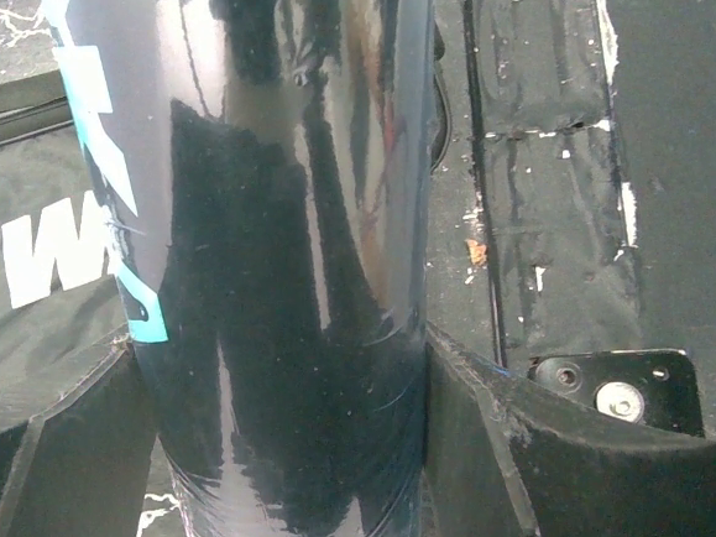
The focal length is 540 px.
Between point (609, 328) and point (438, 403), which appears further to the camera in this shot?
point (609, 328)

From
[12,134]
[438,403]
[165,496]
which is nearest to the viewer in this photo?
[438,403]

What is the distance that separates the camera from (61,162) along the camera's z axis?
285 millimetres

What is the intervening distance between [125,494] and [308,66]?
97mm

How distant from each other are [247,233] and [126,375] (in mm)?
54

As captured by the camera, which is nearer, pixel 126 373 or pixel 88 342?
pixel 126 373

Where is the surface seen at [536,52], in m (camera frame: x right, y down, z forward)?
(0.091, -0.112, 0.288)

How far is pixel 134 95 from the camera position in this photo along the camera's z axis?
0.068 meters

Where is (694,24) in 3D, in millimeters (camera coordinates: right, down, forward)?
(165, -121, 283)

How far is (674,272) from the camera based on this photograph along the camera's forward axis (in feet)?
0.881

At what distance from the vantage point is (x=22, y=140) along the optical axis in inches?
11.32

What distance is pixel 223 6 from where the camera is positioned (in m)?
0.063

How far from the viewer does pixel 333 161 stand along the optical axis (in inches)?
2.97

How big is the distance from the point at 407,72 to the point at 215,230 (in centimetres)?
3.6

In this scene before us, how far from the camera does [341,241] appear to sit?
8.1cm

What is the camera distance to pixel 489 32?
11.50 inches

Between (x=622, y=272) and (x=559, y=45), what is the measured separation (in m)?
0.120

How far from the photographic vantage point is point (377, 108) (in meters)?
0.076

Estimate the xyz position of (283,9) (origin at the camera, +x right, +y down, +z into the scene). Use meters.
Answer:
(-0.009, -0.032, 0.064)

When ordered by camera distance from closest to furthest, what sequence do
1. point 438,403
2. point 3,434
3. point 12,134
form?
point 3,434, point 438,403, point 12,134

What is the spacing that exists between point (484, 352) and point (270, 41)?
0.233 metres

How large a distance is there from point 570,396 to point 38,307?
273 millimetres

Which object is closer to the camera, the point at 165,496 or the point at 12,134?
the point at 165,496
